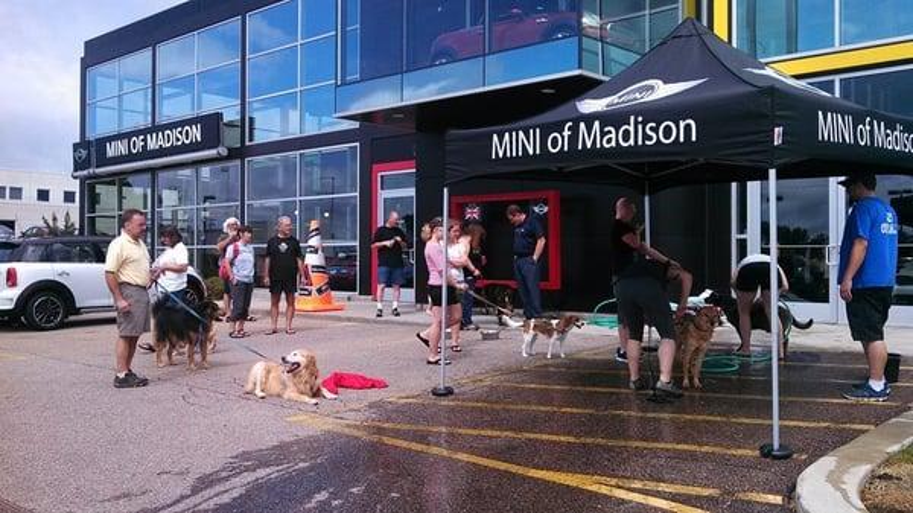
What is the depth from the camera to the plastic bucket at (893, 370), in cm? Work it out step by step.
Edge pixels: (894, 352), (890, 383)
Actual size parallel to the image plane ≈ 28.0 cm
Size in pixels = √((894 − 890)² + (383 − 352)²) = 31 px
Focal length ≈ 810 px
Distance from the camera = focal length × actual size / size in pixels = 810 × 28.0 / 31 = 731.6 cm
